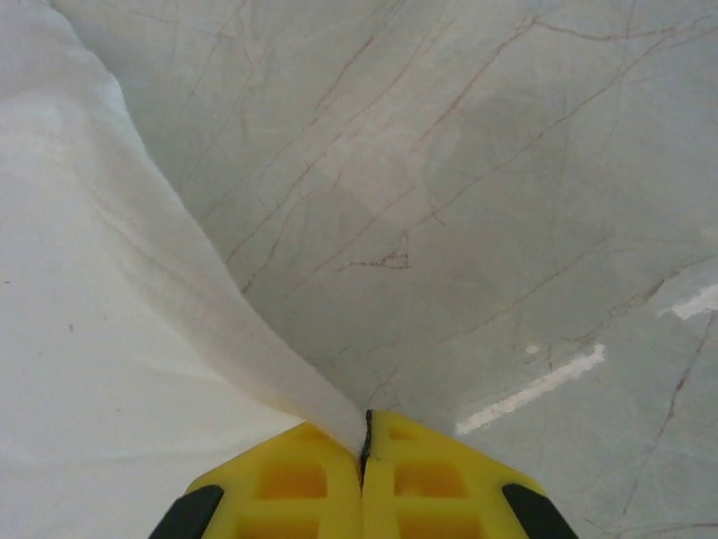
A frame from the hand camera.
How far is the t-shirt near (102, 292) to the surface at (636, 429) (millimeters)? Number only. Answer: 170
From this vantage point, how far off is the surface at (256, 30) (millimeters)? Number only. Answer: 115
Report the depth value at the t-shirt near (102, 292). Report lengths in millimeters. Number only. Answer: 153
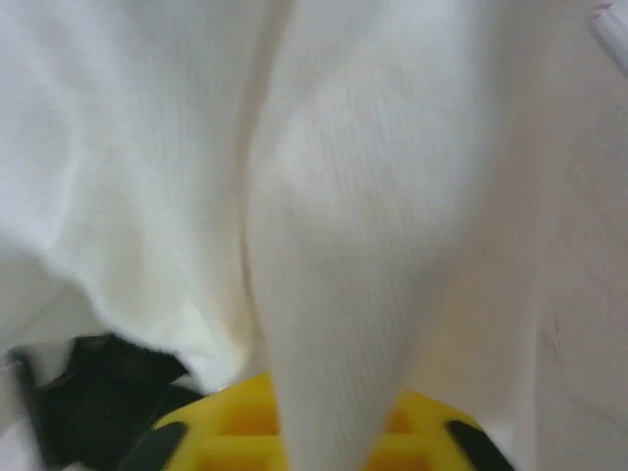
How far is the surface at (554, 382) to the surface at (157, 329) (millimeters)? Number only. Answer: 227
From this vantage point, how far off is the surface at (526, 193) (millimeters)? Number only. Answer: 281
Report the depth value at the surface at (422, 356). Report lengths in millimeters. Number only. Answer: 213
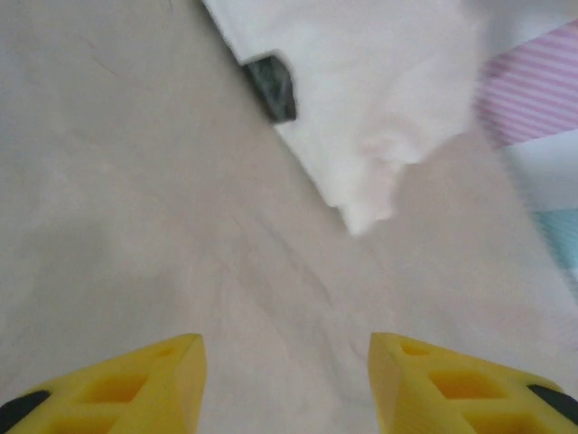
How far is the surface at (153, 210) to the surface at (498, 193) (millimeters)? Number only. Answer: 310
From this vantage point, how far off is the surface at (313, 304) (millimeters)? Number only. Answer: 215
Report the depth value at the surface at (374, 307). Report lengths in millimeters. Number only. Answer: 240
